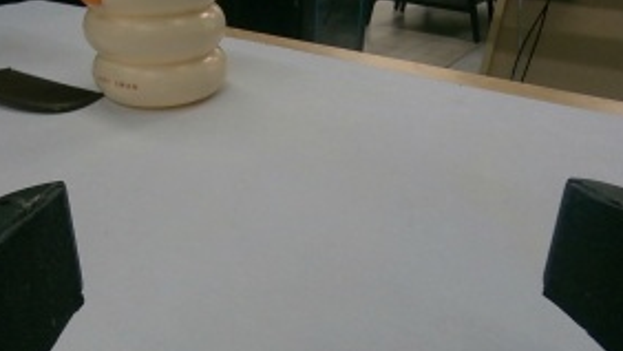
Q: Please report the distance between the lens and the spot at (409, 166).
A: Approximately 28.8 cm.
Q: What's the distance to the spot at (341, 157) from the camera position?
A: Looks like 29.7 cm.
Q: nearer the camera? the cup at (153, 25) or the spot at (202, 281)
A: Pretty sure it's the spot at (202, 281).
